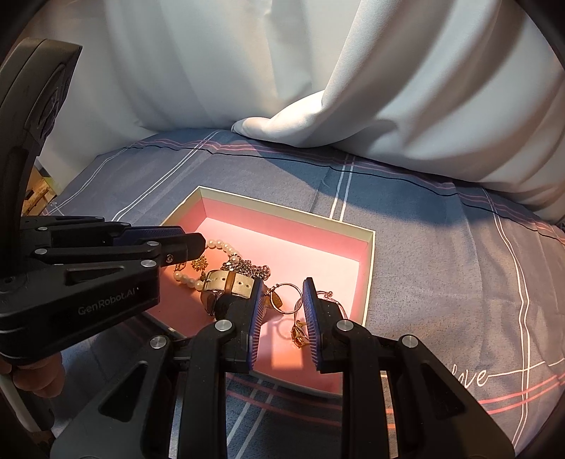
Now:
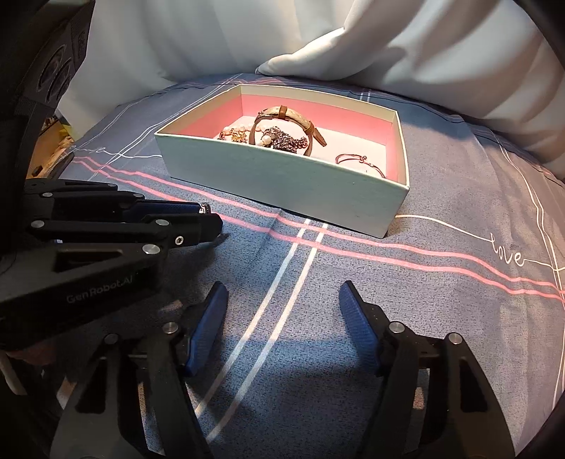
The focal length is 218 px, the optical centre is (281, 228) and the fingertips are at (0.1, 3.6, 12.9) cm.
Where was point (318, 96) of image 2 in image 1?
[288, 213]
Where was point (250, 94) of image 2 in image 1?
[210, 199]
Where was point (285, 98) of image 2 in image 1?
[251, 210]
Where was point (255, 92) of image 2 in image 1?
[217, 196]
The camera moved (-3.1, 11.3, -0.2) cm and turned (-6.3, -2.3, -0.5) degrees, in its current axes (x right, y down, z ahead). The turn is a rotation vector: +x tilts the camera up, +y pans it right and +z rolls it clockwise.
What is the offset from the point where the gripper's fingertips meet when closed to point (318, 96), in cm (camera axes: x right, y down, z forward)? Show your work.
In image 1: (288, 213)
Lens distortion: too large to triangulate
Depth by eye ≈ 21.9 cm
Right of the camera ≈ 4.3 cm
Down from the camera ≈ -15.4 cm
From the fingertips = (right, down, depth) - fingertips = (4.3, -15.4, 21.9) - (0.1, 3.6, 12.9) = (4.2, -19.0, 9.0) cm
If I closed now, would that point be between the fingertips? no
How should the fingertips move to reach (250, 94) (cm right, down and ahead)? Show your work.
In image 1: (210, 199)
Lens distortion: too large to triangulate
Depth by eye ≈ 24.5 cm
Right of the camera ≈ -4.2 cm
Down from the camera ≈ -17.6 cm
From the fingertips = (right, down, depth) - fingertips = (-4.2, -17.6, 24.5) - (0.1, 3.6, 12.9) = (-4.3, -21.2, 11.6) cm
If I closed now, would that point be between the fingertips? no
